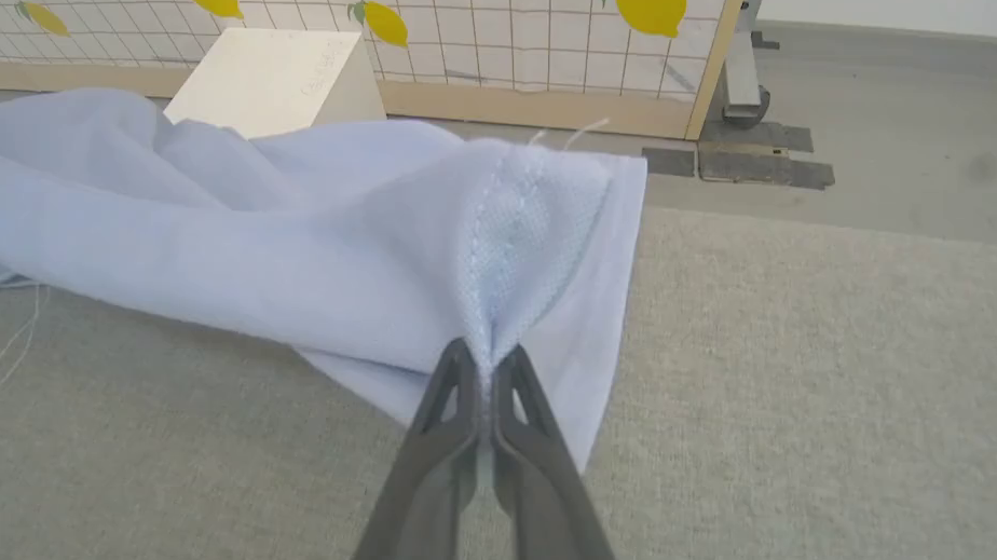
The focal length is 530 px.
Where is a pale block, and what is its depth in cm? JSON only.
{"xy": [278, 80], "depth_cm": 67.3}
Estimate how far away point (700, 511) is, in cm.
17.4
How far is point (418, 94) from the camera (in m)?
0.76
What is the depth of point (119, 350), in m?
0.23
